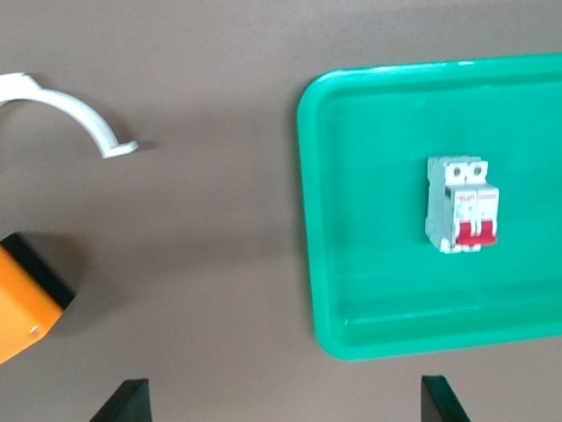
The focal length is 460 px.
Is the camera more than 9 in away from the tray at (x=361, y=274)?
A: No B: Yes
B

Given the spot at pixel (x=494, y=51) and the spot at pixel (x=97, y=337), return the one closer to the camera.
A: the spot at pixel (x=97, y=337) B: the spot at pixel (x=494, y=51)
B

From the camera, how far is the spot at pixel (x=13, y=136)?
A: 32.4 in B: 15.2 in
B

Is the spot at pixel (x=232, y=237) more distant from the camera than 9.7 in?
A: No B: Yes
B

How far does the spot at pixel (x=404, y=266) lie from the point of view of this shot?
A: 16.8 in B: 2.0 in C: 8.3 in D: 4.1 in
A

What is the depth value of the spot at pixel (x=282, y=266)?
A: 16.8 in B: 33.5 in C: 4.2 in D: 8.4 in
A

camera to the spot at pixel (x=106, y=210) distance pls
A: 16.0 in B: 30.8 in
A

